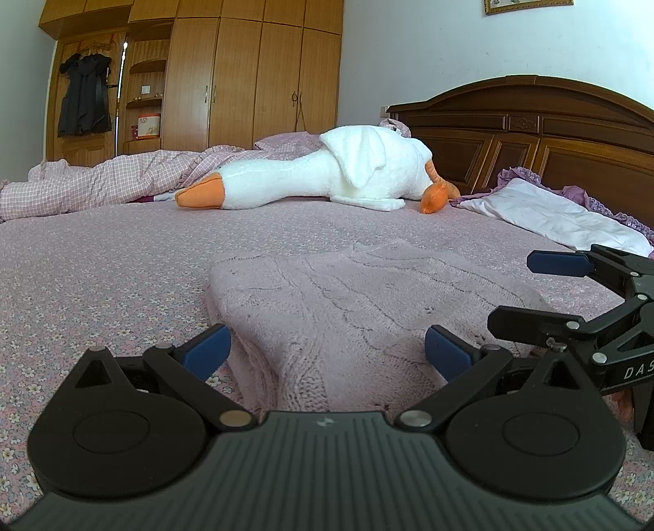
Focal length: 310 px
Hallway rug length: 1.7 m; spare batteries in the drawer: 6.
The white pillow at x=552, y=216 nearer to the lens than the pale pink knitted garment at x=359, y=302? No.
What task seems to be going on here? folding a knitted garment
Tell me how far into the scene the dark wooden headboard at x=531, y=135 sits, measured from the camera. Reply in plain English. 1085 millimetres from the camera.
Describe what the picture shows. Black gripper jaws with blue pads reach toward a pale pink knitted garment on a floral bed, with a white plush goose lying behind it and wooden wardrobes in the background.
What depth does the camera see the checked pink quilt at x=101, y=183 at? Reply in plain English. About 707 millimetres.
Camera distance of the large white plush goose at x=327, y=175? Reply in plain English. The depth is 866 millimetres.
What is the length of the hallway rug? The hallway rug is 1.7 m long.
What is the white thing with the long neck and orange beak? It is a plush goose.
